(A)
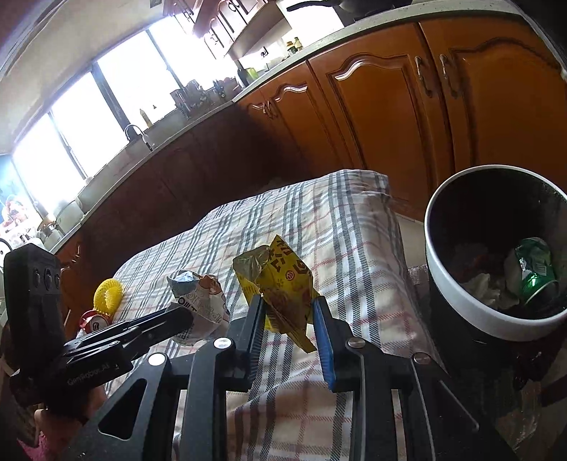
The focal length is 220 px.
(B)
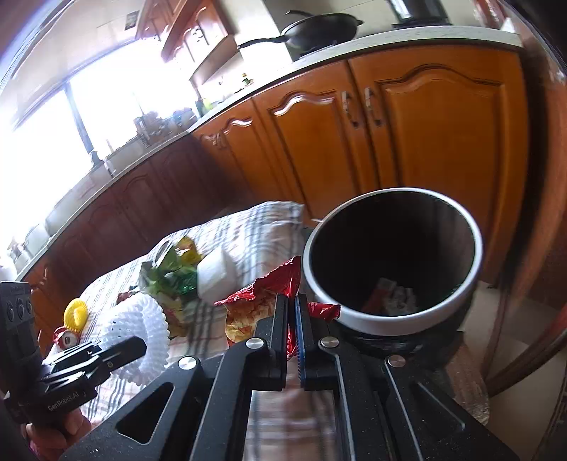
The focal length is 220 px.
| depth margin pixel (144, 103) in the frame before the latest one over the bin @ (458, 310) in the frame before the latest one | 141.5 centimetres |
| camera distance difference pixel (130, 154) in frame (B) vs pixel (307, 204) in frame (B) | 46.3 centimetres |
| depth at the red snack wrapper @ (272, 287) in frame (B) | 13.5 centimetres |
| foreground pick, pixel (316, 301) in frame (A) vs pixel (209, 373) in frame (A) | Pixel (209, 373) in frame (A) |
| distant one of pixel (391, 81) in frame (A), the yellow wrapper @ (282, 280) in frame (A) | Pixel (391, 81) in frame (A) |
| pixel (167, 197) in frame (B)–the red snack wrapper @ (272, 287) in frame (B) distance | 160.5 centimetres |
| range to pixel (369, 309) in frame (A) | 15.6 centimetres |
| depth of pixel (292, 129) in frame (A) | 107.2 centimetres |
